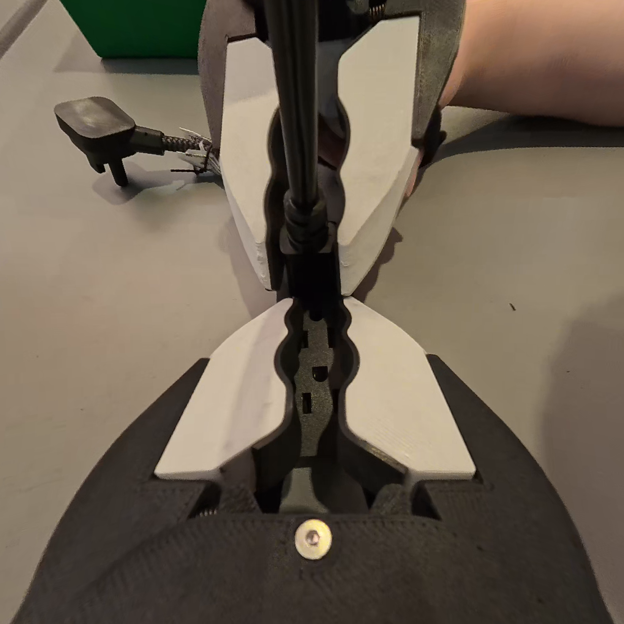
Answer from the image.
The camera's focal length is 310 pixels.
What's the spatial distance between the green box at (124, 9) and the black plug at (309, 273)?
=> 29.8 cm
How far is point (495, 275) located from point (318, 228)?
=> 12.6 cm
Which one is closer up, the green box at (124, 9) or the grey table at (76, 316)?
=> the grey table
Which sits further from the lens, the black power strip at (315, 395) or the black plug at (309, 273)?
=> the black power strip
